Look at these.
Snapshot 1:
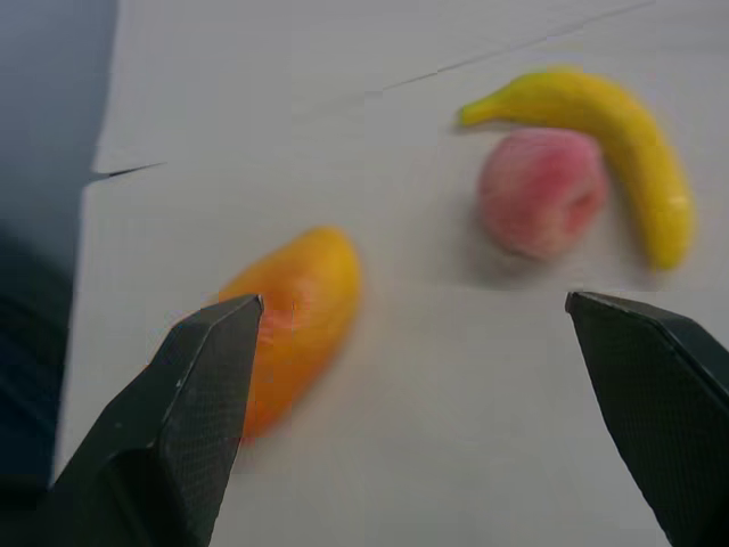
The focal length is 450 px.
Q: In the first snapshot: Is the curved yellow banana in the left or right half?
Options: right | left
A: right
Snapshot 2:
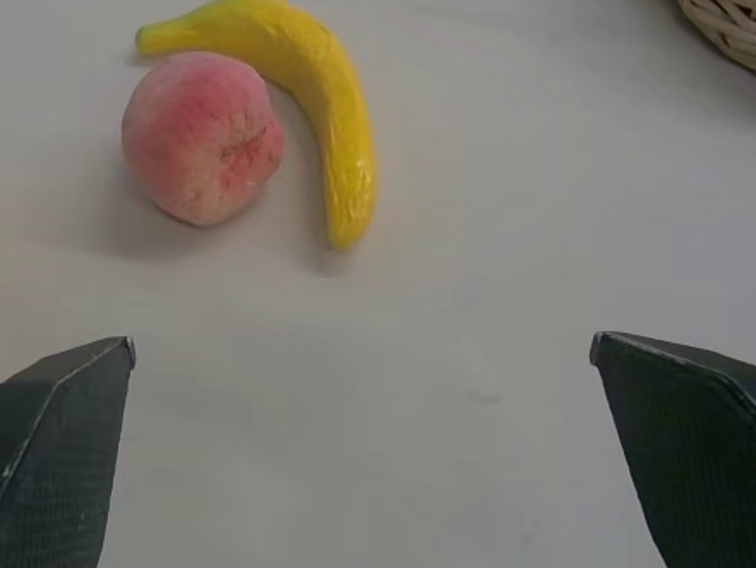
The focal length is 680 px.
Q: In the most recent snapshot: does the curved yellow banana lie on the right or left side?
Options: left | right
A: left
